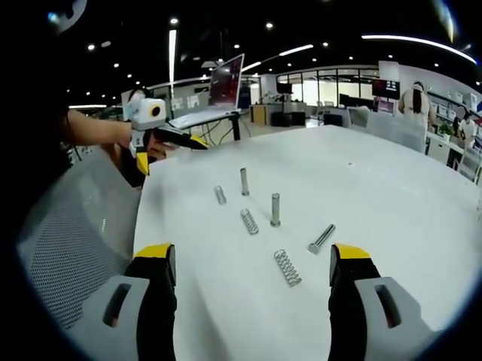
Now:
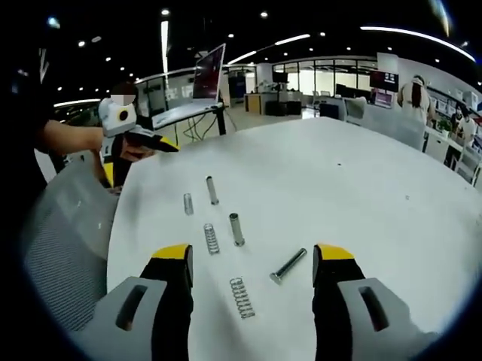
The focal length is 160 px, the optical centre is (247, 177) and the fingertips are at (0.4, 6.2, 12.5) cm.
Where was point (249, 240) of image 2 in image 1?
[284, 221]
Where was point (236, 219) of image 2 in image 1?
[277, 200]
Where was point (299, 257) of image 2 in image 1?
[330, 231]
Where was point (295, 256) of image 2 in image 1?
[326, 230]
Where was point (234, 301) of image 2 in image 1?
[280, 271]
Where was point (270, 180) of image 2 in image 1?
[293, 175]
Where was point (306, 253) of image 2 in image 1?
[334, 228]
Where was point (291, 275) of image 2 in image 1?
[326, 246]
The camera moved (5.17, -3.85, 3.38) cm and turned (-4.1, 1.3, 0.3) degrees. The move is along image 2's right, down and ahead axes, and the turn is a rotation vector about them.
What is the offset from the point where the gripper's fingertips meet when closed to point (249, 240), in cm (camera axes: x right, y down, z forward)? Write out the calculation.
Same point in image 1: (284, 221)
Lens distortion: small
Corrected for the turn = (284, 221) rotated by (4.1, -1.3, -0.3) degrees = (280, 209)
Parallax in x = 280 - 249 = 31 px
Pixels from centre = 280 - 247 = 33 px
Depth = (focal length * move right - pixels from centre * move ahead) / parallax = (160 * 5.17 - 33 * 3.38) / 31 = (827.2 - 111.54) / 31 = 715.66 / 31 = 23.1 cm
Right of the camera: about 0.3 cm
Down from the camera: about 9.6 cm
From the fingertips = (right, down, depth) - fingertips = (0.3, 9.6, 23.1) - (0.4, 6.2, 12.5) = (-0.1, 3.4, 10.6) cm
Would the fingertips close on that exact spot? no
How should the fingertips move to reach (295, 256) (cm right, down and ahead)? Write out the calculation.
Same point in image 1: (326, 230)
Lens distortion: large, but it mostly cancels out here
Corrected for the turn = (326, 230) rotated by (4.1, -1.3, -0.3) degrees = (320, 217)
Parallax in y = 217 - 256 = -39 px
Pixels from centre = 217 - 177 = 40 px
Depth = (focal length * move down - pixels from centre * move ahead) / parallax = (160 * (-3.85) - 40 * 3.38) / (-39) = (-616 - 135.2) / (-39) = -751.2 / (-39) = 19.3 cm
Right of the camera: about 6.6 cm
Down from the camera: about 10.8 cm
From the fingertips = (right, down, depth) - fingertips = (6.6, 10.8, 19.3) - (0.4, 6.2, 12.5) = (6.2, 4.6, 6.8) cm
Would the fingertips close on that exact spot? no
